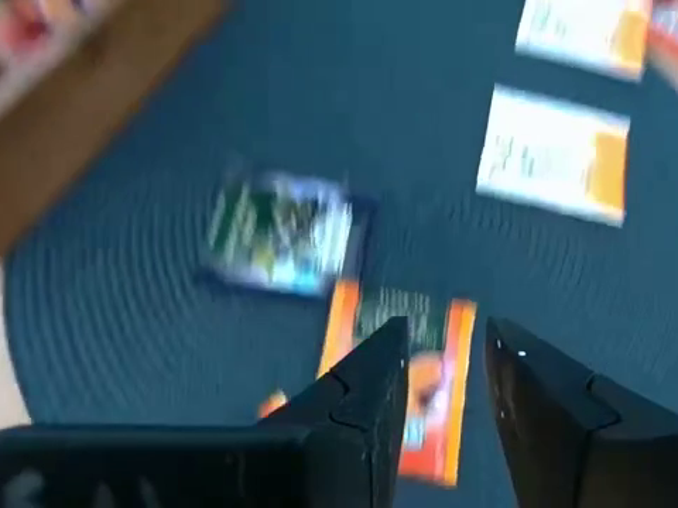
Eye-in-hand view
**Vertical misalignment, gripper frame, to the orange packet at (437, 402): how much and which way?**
0.075 m down.

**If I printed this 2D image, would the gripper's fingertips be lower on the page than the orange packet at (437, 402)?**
No.

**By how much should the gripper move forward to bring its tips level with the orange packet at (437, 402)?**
0.074 m.

